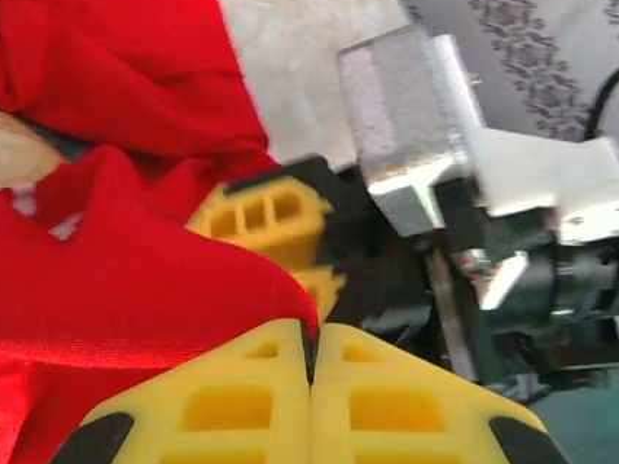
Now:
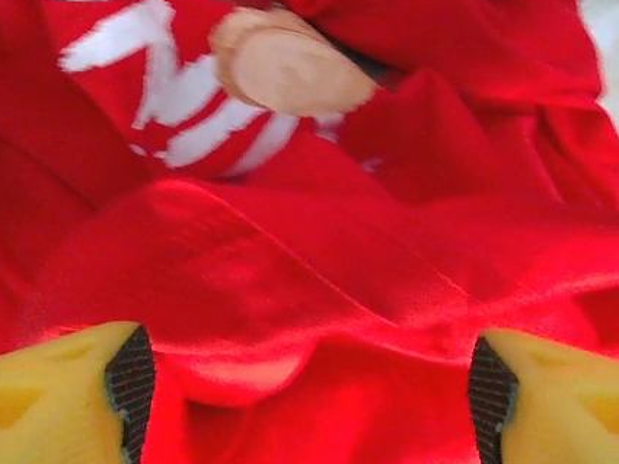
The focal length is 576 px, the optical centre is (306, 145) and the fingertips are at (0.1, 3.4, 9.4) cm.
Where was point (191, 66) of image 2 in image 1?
out of view
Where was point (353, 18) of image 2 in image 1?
[51, 109]
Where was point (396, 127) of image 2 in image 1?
[73, 189]
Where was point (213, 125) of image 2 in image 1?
out of view
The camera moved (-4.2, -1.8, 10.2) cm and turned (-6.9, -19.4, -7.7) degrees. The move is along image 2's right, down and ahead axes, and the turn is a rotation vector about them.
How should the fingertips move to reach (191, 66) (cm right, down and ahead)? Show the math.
Same point in image 1: out of view, so can't triangulate
Estimated depth ≈ 19.3 cm
Right of the camera = (x − centre x) × depth / focal length = (191 − 306) × 19.3 / 576 = -3.9 cm
Down from the camera = (y − centre y) × depth / focal length = (66 − 145) × 19.3 / 576 = -2.6 cm
From the fingertips = (right, down, depth) − fingertips = (-3.9, -2.6, 19.3) − (0.1, 3.4, 9.4) = (-4.0, -6.0, 9.9) cm
Between the fingers? no
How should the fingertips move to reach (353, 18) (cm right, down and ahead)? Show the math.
Same point in image 1: (51, 109)
Lens distortion: small
Without the rotation = (51, 109) rotated by (6.9, 19.4, 7.7) degrees = (269, 25)
Shift in x = 269 − 353 = -84 px
Pixels from centre = 269 − 306 = -37 px
Depth = (focal length × move right − pixels from centre × move ahead) / shift = (576 × (-4.2) − (-37) × 10.2) / (-84) = (-2419.2 − (-377.4)) / (-84) = -2041.8 / (-84) = 24.3 cm
Right of the camera = (x − centre x) × depth / focal length = (353 − 306) × 24.3 / 576 = 2.0 cm
Down from the camera = (y − centre y) × depth / focal length = (18 − 145) × 24.3 / 576 = -5.4 cm
From the fingertips = (right, down, depth) − fingertips = (2.0, -5.4, 24.3) − (0.1, 3.4, 9.4) = (1.9, -8.8, 14.9) cm
Between the fingers? no
